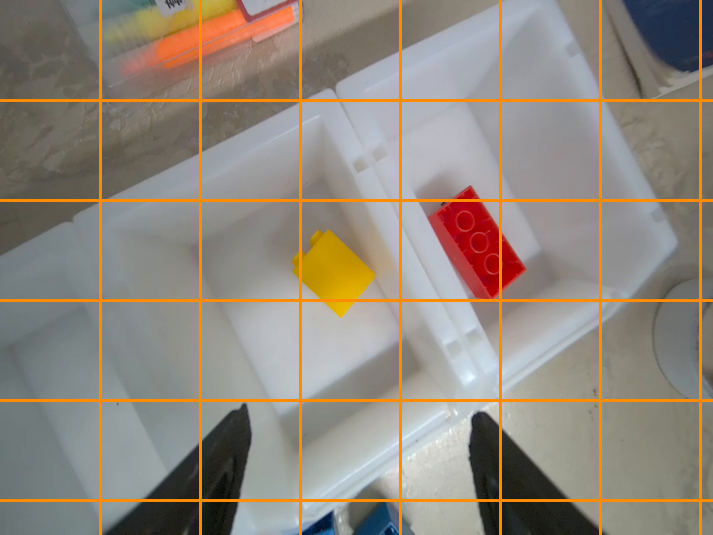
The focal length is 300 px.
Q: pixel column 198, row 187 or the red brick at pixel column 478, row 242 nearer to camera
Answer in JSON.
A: {"result": "pixel column 198, row 187"}
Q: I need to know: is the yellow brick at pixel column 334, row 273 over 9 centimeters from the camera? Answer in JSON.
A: {"result": true}
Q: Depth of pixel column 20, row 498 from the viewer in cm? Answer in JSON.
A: {"result_cm": 19}
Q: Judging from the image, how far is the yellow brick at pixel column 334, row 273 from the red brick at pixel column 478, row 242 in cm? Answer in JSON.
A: {"result_cm": 10}
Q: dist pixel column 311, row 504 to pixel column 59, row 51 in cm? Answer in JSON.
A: {"result_cm": 31}
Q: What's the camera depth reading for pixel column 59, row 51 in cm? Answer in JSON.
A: {"result_cm": 20}
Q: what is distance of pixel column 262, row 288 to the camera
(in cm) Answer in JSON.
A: {"result_cm": 20}
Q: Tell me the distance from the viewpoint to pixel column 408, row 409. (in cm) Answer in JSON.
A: {"result_cm": 18}
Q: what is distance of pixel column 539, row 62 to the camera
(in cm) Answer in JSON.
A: {"result_cm": 16}
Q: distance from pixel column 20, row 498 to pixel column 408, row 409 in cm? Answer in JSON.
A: {"result_cm": 24}
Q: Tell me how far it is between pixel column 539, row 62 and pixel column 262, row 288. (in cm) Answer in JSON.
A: {"result_cm": 21}
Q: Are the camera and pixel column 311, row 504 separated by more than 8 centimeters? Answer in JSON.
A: {"result": true}
